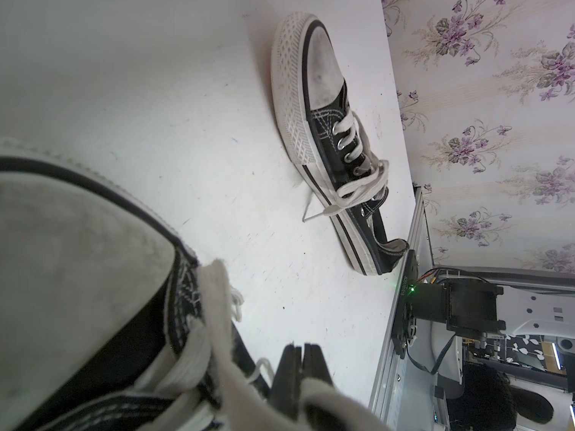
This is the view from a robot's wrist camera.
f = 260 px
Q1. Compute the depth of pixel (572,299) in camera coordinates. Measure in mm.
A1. 326 millimeters.

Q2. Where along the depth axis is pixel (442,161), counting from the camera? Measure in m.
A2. 0.620 meters.

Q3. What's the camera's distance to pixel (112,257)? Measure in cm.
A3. 7.1 centimeters.

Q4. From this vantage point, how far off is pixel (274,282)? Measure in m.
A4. 0.185 meters.

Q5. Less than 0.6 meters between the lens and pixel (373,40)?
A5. Yes.

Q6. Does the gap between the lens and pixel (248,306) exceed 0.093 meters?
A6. Yes.

